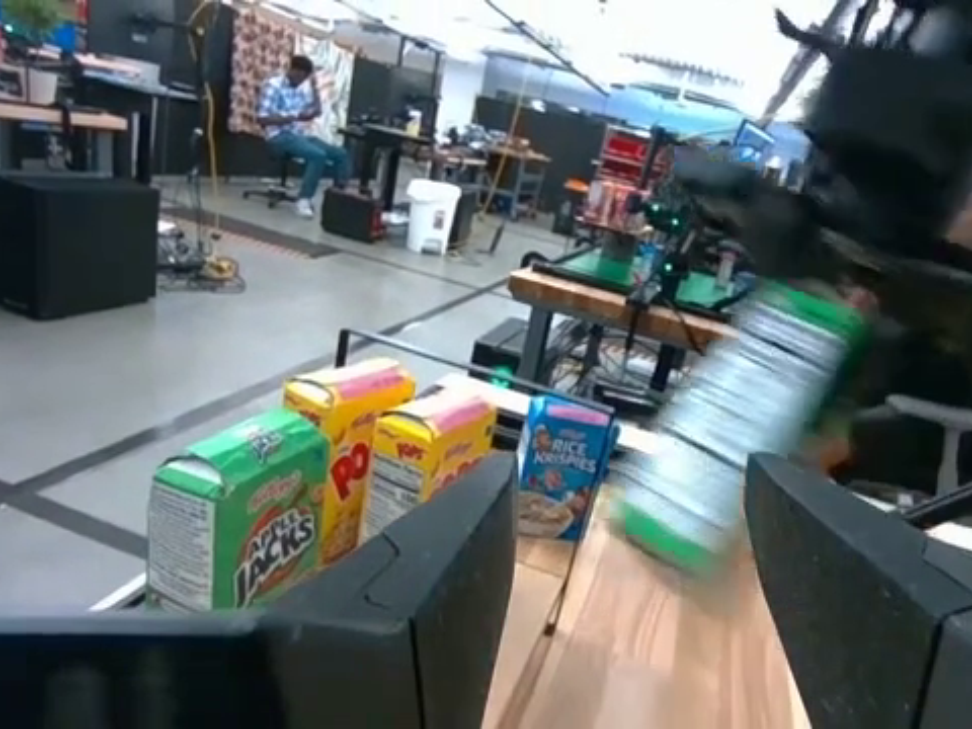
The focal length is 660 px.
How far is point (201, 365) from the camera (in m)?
2.762
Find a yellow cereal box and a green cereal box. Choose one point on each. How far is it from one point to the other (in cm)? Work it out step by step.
Yellow cereal box: at (345, 395), depth ≈ 38.7 cm
Green cereal box: at (237, 489), depth ≈ 28.6 cm
Gap in the image plane ≈ 3.9 cm
Depth gap = 38.7 - 28.6 = 10.1 cm
Total distance = √(gap in the image plane² + depth gap²) = √(3.9² + 10.1²) = 10.8 cm
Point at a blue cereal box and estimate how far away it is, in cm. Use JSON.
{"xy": [570, 432], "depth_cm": 56.7}
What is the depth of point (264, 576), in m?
0.319
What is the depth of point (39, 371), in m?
2.417
